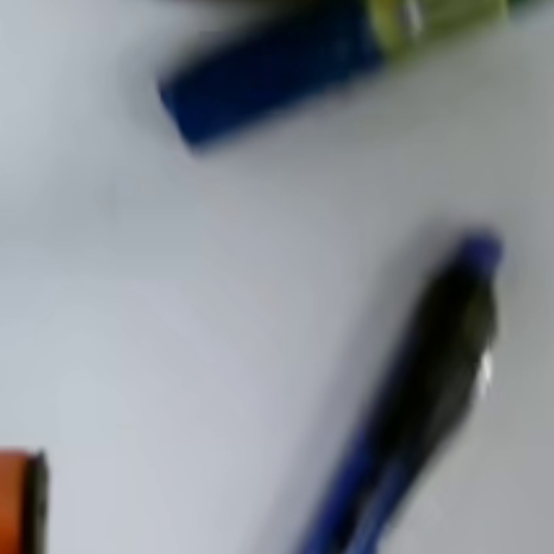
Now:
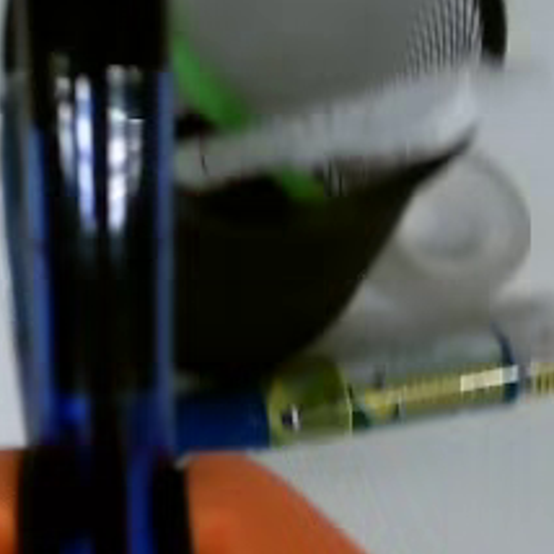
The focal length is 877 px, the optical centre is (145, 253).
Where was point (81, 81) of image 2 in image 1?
moved
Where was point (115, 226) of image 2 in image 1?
moved
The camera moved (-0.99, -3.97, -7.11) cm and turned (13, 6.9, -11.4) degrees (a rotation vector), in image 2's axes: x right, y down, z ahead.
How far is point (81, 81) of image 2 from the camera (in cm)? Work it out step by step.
In image 1: it moved, so can't triangulate
Depth by eye ≈ 8.6 cm
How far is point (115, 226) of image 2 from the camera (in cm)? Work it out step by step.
In image 1: it moved, so can't triangulate
Depth by eye ≈ 8.9 cm
